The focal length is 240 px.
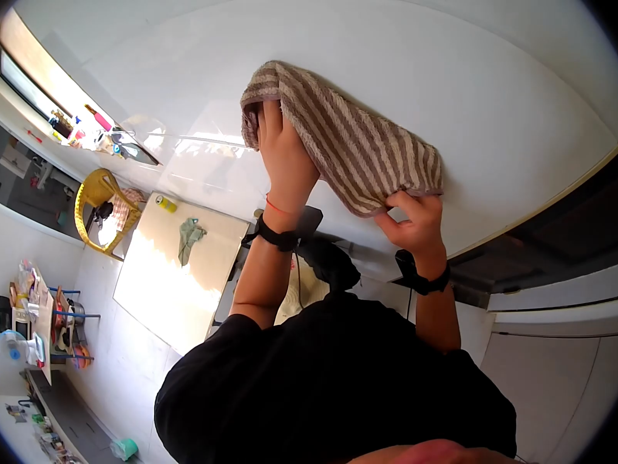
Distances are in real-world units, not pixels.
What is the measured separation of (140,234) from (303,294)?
1067mm

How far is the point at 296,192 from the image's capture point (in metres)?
0.31

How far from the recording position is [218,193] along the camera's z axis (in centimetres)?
121.1

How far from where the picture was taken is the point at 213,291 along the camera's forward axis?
1.09m

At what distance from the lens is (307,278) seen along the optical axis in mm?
1094

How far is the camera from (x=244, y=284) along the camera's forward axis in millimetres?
390

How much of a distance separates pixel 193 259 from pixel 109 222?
1.13 meters

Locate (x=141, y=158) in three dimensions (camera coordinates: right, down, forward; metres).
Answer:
(-0.611, -0.271, 0.679)

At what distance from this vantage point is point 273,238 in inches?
13.74

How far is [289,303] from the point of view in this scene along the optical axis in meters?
0.99

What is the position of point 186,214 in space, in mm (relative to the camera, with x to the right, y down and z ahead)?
(-679, -96, 1187)

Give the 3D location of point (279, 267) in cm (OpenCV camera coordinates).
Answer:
(-4.8, 5.7, 38.1)

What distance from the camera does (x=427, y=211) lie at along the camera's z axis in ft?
0.89

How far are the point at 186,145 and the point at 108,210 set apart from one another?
3.243 feet

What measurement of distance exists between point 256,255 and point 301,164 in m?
0.17

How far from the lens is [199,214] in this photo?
3.924ft

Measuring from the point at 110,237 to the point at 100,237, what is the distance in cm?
13.3
